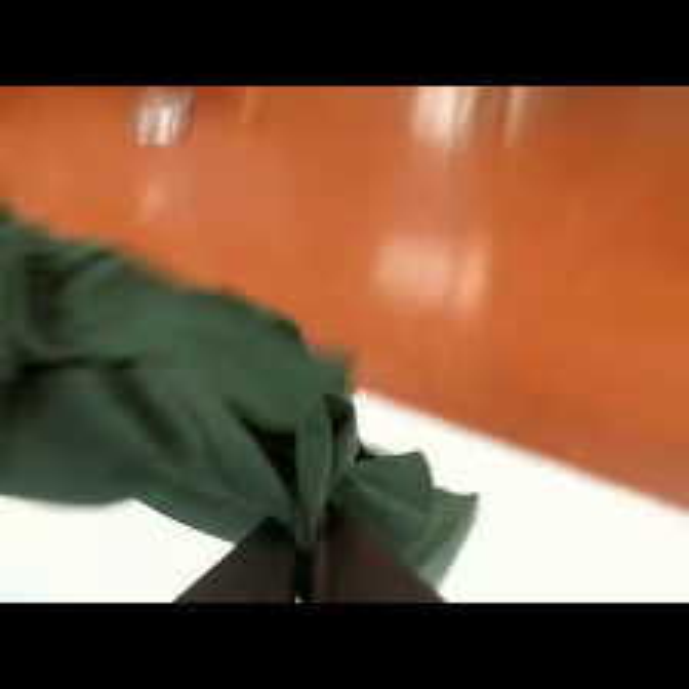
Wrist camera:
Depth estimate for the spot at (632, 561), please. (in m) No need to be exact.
Estimated at 0.70m.
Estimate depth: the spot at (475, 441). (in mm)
The camera is 812mm from the spot at (475, 441).
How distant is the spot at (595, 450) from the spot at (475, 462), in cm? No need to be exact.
Around 15cm, point to point.
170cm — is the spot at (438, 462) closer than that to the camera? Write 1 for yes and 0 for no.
1
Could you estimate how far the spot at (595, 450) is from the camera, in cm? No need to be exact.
It's about 81cm away.
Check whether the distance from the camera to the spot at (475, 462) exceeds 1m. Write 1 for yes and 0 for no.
0
